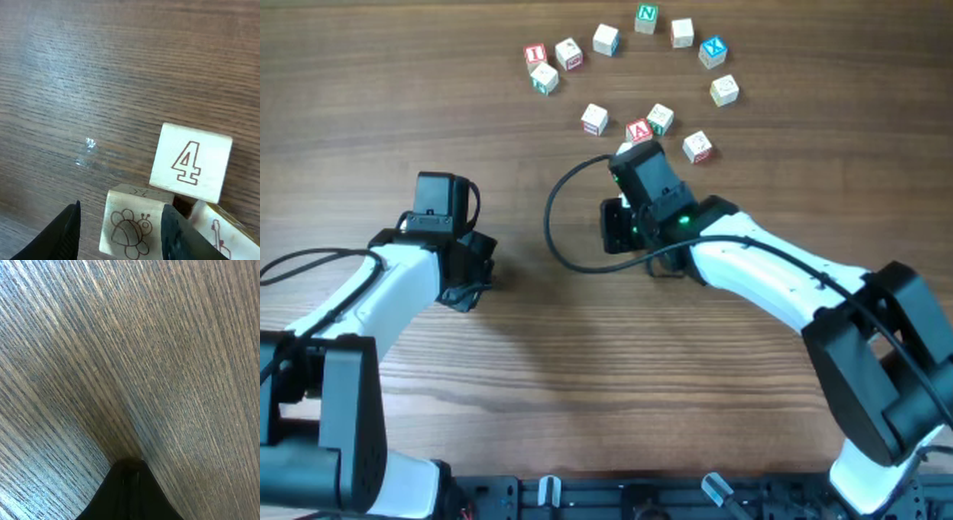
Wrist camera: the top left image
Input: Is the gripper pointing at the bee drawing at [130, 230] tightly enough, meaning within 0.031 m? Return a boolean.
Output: True
